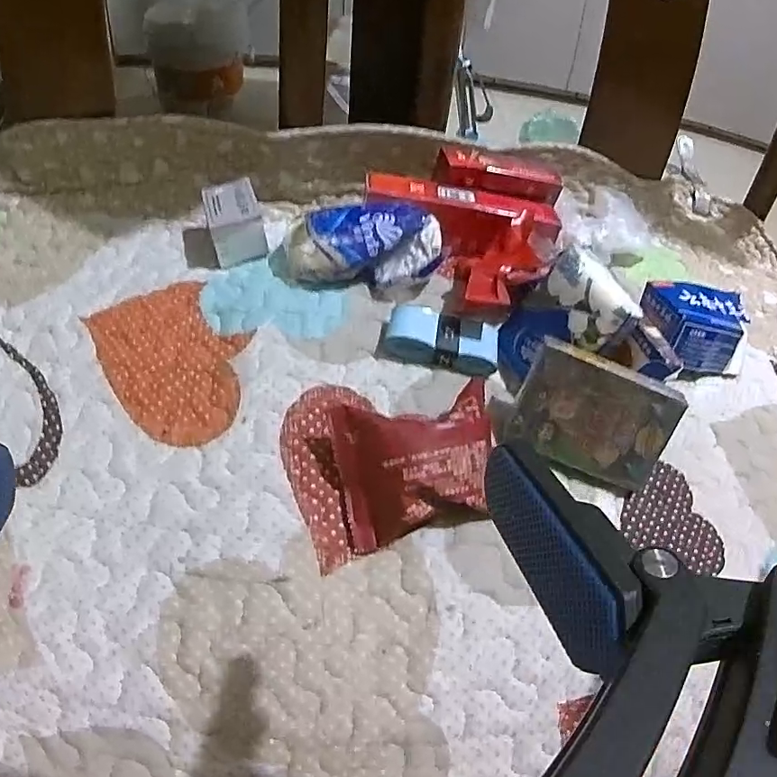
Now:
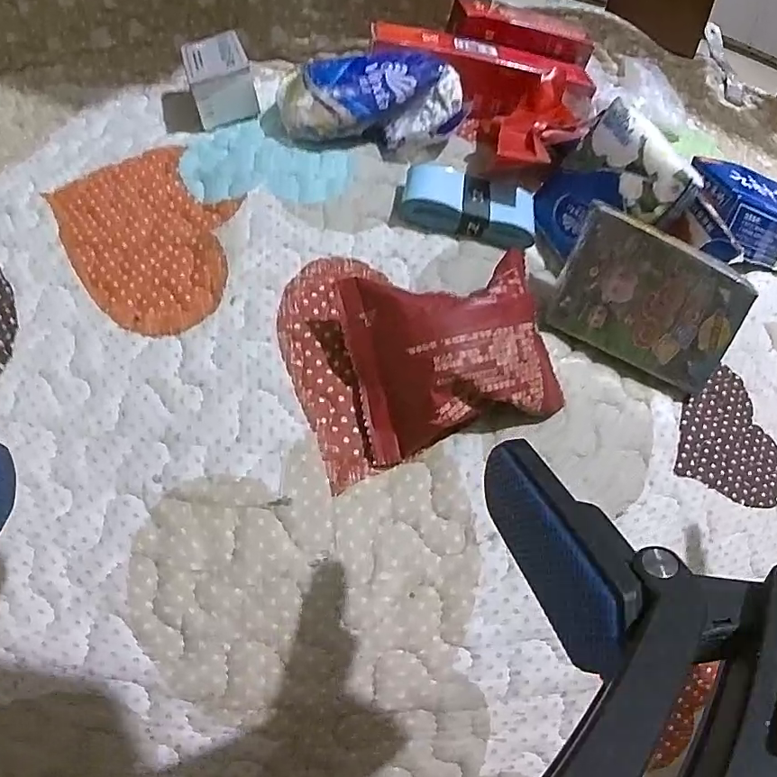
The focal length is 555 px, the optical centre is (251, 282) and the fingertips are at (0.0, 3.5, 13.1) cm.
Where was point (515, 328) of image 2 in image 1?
[469, 445]
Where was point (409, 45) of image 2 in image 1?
[398, 195]
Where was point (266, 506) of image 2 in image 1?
[269, 582]
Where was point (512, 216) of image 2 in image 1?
[477, 349]
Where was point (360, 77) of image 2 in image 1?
[354, 226]
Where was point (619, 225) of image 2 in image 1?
[563, 358]
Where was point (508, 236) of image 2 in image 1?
[474, 365]
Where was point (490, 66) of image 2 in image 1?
[468, 211]
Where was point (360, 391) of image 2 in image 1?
[345, 495]
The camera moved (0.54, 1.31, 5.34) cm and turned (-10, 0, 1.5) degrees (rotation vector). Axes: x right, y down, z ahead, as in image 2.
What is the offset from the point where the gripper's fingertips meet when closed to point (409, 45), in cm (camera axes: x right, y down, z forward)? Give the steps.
Same point in image 1: (398, 195)
Lens distortion: too large to triangulate
Depth ≈ 27.8 cm
Right of the camera ≈ 8.7 cm
Down from the camera ≈ -13.1 cm
Offset = (right, down, depth) - fingertips = (8.7, -13.1, 27.8) - (0.0, 3.5, 13.1) = (8.7, -16.6, 14.7) cm
Between the fingers? no
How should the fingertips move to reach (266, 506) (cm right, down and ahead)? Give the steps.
Same point in image 1: (269, 582)
Lens distortion: too large to triangulate
Depth ≈ 17.7 cm
Right of the camera ≈ 0.5 cm
Down from the camera ≈ 7.6 cm
Offset = (right, down, depth) - fingertips = (0.5, 7.6, 17.7) - (0.0, 3.5, 13.1) = (0.5, 4.1, 4.6) cm
Between the fingers? no
